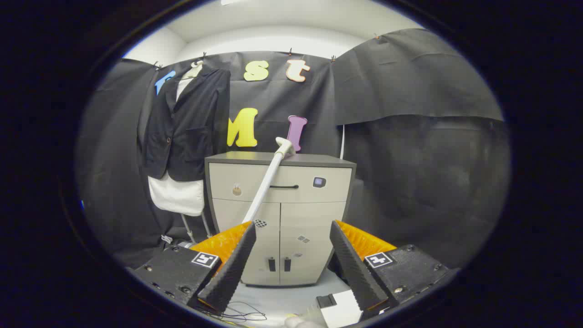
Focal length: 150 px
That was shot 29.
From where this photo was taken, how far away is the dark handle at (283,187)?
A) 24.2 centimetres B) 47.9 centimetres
B
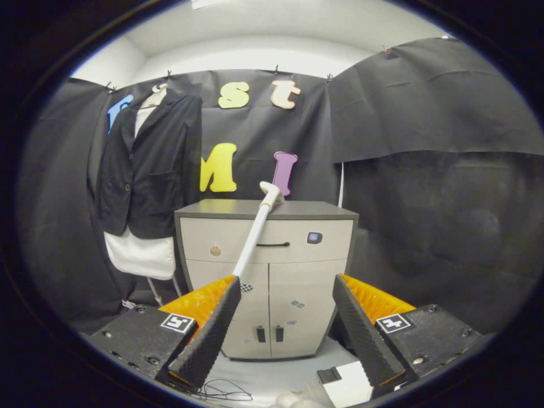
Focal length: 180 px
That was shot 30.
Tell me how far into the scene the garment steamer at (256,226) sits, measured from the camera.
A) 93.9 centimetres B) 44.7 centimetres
B
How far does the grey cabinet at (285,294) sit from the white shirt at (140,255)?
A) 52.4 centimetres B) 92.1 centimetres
A
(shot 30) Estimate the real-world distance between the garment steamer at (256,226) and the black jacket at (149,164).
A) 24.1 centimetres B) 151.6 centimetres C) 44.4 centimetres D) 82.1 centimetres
C
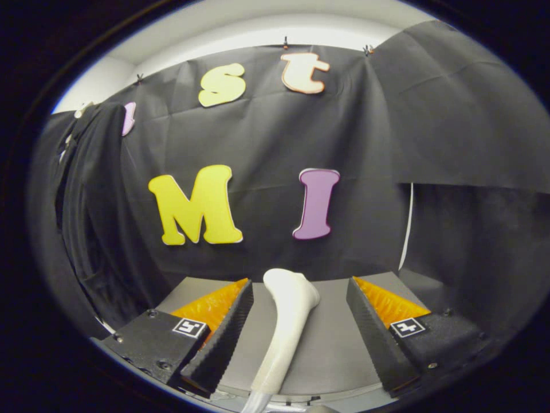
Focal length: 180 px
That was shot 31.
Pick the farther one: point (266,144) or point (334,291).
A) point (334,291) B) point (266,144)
B
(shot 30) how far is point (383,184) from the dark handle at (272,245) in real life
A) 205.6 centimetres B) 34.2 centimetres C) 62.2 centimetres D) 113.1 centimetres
C
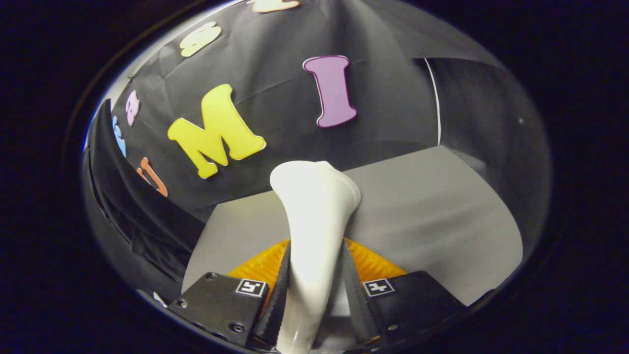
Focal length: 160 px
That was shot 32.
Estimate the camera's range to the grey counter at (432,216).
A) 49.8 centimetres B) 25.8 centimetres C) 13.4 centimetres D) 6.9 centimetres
C
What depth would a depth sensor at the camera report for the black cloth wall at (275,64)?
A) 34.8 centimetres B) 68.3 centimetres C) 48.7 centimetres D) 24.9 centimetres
A
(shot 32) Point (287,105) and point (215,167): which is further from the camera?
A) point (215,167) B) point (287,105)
A
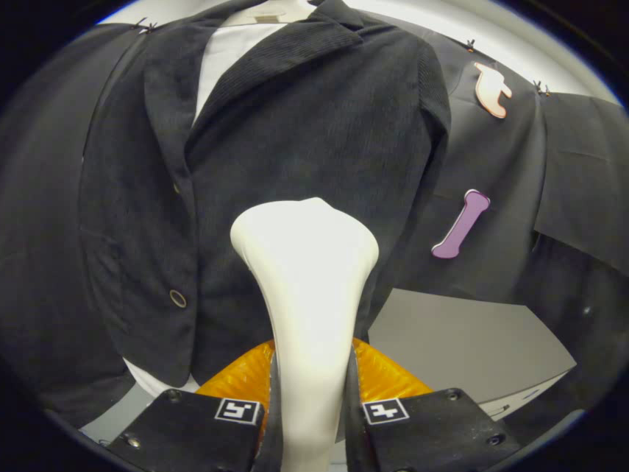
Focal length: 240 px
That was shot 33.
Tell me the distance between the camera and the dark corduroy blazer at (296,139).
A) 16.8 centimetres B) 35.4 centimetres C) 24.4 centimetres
A
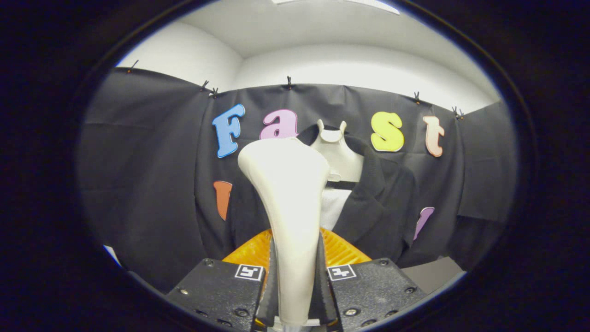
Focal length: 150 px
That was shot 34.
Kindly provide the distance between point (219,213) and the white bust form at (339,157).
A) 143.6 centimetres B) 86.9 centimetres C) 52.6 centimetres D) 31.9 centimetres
B
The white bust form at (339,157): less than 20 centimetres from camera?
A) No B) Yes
A
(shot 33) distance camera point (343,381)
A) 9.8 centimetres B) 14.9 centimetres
A
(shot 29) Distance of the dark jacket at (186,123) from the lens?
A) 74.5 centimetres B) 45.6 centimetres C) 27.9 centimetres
B
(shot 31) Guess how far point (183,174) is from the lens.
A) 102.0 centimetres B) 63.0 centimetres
B
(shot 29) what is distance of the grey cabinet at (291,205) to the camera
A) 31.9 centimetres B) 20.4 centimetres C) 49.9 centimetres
C
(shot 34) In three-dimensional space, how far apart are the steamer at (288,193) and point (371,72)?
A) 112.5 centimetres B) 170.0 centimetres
A
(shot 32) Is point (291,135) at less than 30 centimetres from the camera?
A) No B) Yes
A
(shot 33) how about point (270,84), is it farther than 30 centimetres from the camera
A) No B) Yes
A
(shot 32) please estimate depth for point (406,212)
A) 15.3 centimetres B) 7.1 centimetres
A
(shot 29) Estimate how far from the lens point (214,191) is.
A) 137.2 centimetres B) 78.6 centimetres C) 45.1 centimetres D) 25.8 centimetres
C
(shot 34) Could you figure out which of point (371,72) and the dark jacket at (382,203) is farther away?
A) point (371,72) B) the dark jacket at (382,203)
A
